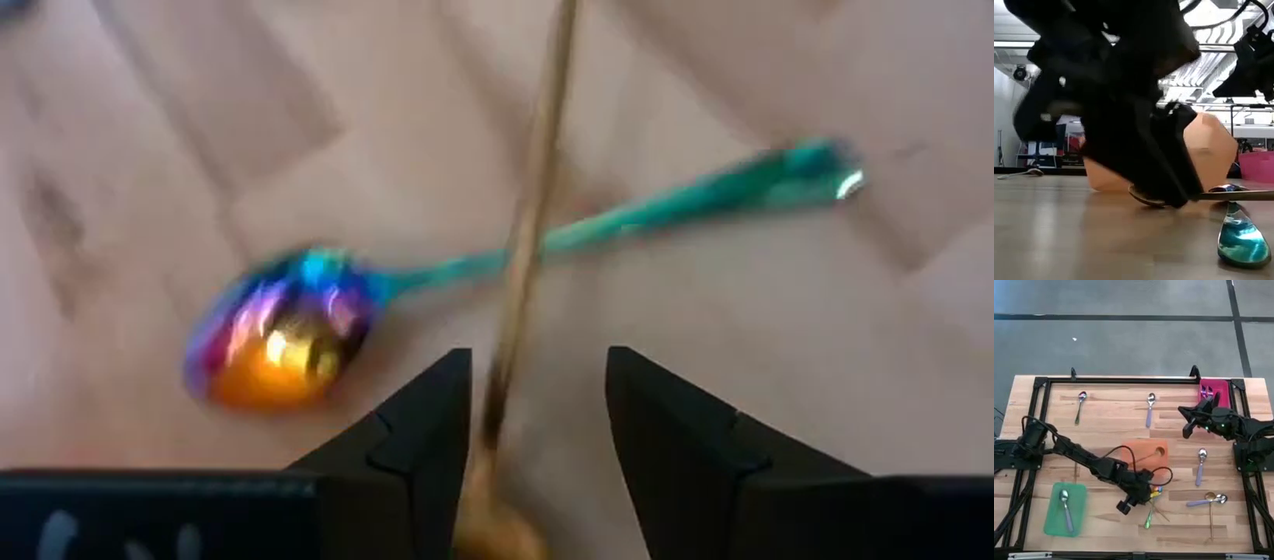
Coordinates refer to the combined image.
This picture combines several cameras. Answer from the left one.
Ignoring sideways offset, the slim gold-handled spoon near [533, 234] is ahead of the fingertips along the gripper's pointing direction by 0.8 inches.
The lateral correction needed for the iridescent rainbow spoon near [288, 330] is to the left.
